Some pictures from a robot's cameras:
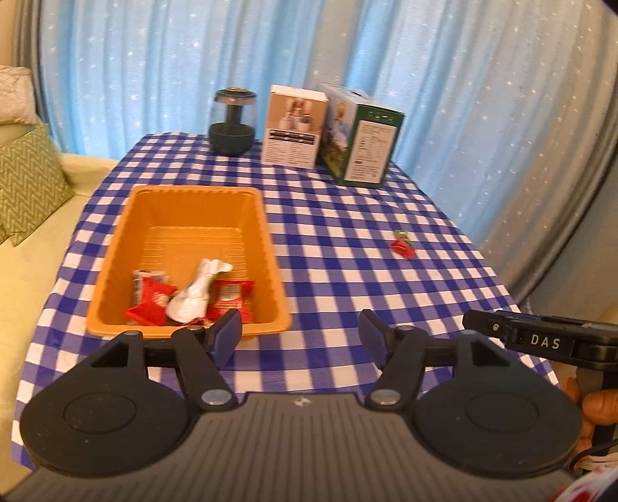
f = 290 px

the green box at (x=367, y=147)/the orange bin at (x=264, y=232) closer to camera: the orange bin
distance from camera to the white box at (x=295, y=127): 25 in
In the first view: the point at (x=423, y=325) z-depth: 15 in
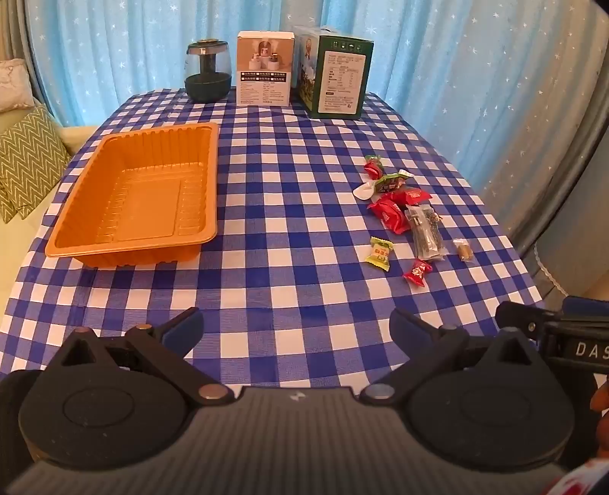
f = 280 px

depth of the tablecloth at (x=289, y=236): 15 in
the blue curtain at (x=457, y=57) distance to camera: 27 in
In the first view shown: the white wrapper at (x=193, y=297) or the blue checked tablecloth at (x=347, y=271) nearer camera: the white wrapper
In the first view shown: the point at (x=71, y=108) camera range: 35 in
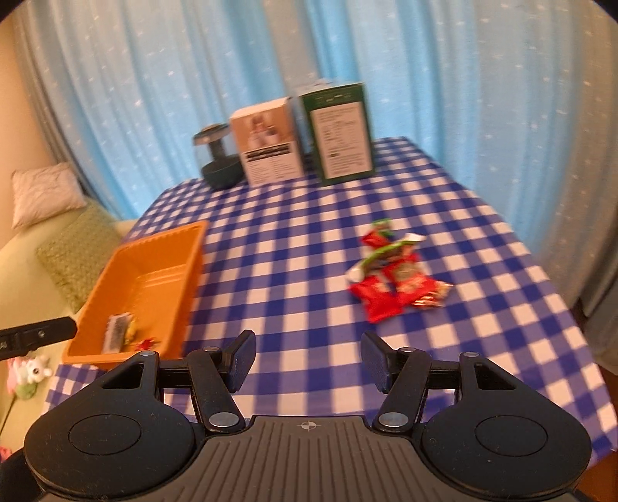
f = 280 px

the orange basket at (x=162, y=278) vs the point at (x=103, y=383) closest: the point at (x=103, y=383)
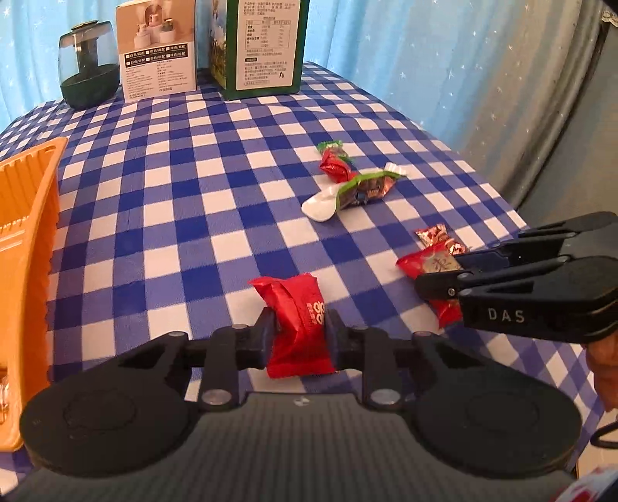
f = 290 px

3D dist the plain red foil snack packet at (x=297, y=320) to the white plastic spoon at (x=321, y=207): 5 in
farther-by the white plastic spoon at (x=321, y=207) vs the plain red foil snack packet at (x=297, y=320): 4 in
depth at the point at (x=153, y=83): 15 in
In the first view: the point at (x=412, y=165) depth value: 39 in
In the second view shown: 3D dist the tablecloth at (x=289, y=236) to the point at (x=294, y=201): 3 in
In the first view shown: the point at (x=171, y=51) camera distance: 30 in
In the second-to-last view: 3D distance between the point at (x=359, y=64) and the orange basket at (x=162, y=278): 29 in
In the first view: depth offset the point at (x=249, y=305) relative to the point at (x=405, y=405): 12 in
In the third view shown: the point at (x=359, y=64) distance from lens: 26 in
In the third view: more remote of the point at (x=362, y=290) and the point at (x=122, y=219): the point at (x=122, y=219)
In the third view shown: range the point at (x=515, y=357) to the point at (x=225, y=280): 16 in
